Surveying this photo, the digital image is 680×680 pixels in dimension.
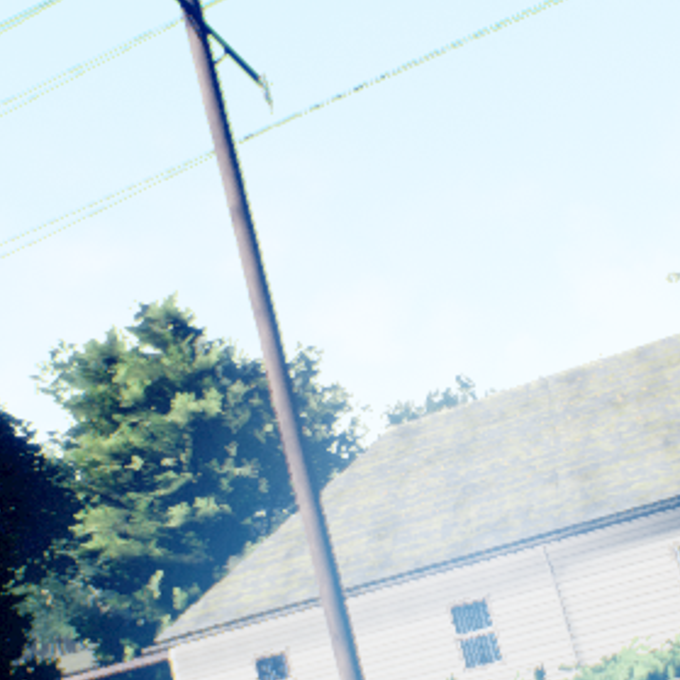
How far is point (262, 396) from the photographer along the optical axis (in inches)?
3141

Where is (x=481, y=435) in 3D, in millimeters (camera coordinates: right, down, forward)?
(3834, 2649, 20523)

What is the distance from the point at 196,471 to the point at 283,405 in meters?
43.2

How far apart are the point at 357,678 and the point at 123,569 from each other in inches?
1734

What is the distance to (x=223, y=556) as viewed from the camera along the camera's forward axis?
46426 millimetres

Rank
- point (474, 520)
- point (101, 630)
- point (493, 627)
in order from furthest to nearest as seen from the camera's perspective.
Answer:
point (101, 630) > point (474, 520) > point (493, 627)

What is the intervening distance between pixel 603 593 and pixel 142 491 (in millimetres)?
37630

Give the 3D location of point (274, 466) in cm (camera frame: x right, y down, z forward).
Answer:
(-398, 848, 5072)

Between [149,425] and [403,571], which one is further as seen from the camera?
[149,425]

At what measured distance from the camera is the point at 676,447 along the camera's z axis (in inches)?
632

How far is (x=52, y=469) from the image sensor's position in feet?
215

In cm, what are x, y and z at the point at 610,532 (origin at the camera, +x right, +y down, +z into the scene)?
(567, 407, 1528)

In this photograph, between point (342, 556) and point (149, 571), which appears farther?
point (149, 571)

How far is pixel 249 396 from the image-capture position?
3147 inches

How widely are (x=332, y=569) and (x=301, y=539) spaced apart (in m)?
13.5

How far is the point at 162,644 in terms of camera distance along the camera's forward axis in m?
18.7

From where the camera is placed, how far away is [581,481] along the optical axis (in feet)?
54.5

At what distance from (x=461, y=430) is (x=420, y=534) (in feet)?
14.3

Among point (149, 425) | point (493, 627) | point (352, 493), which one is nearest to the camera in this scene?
point (493, 627)

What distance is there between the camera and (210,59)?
8.75m

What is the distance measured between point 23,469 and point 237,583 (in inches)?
1911

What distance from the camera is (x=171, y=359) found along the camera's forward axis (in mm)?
50003

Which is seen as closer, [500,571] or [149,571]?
[500,571]
